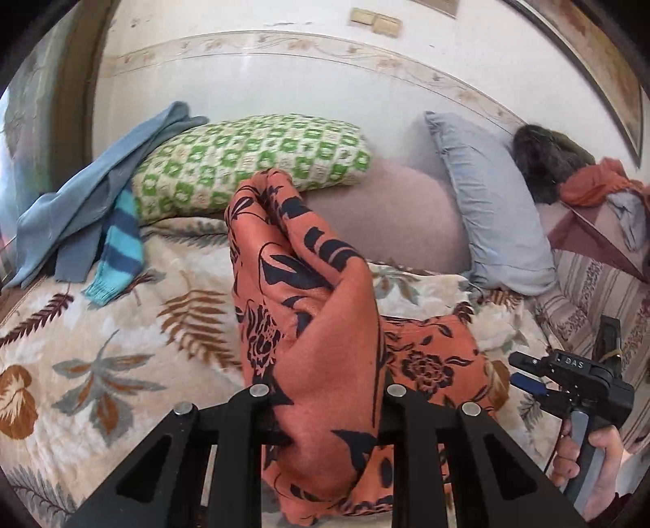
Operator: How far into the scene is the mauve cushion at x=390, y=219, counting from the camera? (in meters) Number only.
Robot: 0.573
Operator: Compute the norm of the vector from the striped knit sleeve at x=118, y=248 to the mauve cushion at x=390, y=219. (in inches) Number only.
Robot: 23.2
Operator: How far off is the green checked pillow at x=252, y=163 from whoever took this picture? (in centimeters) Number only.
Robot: 43.1
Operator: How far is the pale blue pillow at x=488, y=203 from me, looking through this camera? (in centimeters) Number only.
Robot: 49.9
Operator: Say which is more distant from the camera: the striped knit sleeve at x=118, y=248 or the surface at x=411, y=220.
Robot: surface at x=411, y=220
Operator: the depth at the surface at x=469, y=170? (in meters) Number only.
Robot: 0.539
